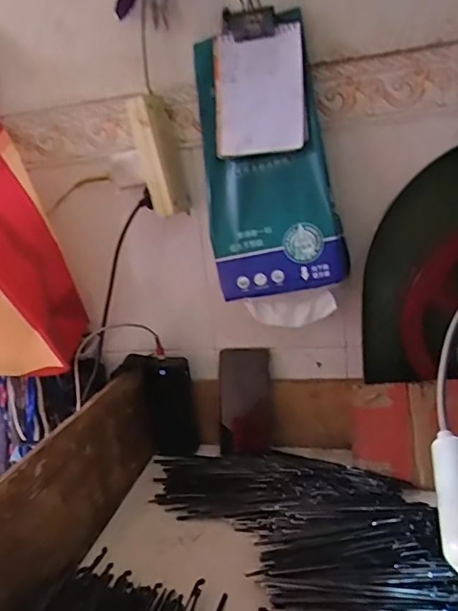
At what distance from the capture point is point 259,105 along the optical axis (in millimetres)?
617

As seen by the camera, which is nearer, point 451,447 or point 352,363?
point 451,447

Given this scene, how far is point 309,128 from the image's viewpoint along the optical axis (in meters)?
0.614

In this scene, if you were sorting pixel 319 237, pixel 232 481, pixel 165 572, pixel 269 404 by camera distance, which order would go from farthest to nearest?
pixel 269 404, pixel 232 481, pixel 319 237, pixel 165 572

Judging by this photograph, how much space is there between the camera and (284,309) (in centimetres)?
66.7

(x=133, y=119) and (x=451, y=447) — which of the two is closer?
(x=451, y=447)

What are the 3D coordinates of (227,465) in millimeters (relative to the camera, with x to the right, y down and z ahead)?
(-3, 227, 722)

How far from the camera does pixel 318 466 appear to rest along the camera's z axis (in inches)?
26.79

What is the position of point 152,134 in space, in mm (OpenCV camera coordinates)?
(-95, -213, 645)

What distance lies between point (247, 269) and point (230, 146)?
15.1 cm

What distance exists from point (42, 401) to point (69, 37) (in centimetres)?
52.2

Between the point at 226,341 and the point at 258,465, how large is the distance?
198 mm

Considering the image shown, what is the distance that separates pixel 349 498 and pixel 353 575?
0.106 m

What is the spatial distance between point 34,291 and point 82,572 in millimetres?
352

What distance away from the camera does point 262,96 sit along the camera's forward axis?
615mm

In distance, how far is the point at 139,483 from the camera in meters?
0.716

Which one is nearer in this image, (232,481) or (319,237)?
(319,237)

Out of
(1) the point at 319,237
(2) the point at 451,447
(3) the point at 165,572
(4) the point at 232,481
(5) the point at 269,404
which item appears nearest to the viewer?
(2) the point at 451,447

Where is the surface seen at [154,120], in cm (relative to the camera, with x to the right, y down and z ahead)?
(-9.3, -22.9, 64.1)

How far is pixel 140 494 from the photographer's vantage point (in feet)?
2.275

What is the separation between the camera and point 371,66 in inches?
23.63

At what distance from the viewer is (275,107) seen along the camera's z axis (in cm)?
61.0

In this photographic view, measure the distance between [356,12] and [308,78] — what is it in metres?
0.103
